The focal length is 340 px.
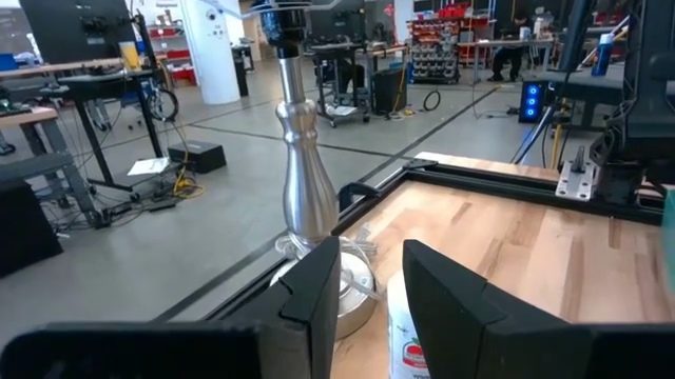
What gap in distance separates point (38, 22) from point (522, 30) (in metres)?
5.50

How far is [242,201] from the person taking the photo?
102.06 inches

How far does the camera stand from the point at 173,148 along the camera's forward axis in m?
3.21

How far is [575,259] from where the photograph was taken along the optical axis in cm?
46.0

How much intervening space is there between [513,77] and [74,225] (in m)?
5.97

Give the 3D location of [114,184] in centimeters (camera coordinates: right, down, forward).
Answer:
(-181.1, -6.4, 271.5)

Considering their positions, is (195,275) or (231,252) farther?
(231,252)

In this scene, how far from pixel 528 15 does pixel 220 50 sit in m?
4.63

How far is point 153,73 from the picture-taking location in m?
2.67

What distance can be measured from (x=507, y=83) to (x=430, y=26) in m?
1.54

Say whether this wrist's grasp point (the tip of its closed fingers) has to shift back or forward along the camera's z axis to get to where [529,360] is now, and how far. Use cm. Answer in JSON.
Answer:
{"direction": "back", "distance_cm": 6.3}

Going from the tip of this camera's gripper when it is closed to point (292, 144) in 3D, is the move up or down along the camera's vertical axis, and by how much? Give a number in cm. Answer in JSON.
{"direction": "up", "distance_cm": 6.5}

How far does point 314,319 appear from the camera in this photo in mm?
65

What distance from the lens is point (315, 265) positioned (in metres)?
0.08

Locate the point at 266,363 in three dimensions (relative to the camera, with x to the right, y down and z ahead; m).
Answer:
(-0.008, 0.019, 0.037)

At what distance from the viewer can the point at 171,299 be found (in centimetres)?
168.6

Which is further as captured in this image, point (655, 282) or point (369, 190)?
point (369, 190)

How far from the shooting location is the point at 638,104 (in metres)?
0.48

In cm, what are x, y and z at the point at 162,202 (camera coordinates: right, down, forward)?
(-138.1, 7.8, 264.6)

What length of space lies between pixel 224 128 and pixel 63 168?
7.867ft

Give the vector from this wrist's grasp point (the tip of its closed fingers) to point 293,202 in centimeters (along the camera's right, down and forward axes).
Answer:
(-5.8, -0.9, 24.2)

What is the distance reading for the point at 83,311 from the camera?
165.3 cm

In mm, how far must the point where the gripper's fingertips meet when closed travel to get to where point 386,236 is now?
448

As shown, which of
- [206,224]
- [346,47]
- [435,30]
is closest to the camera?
[206,224]

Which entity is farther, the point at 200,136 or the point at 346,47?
the point at 200,136

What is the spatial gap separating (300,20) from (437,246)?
1.205 feet

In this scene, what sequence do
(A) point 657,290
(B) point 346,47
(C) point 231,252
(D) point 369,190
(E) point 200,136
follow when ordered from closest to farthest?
1. (A) point 657,290
2. (D) point 369,190
3. (C) point 231,252
4. (B) point 346,47
5. (E) point 200,136
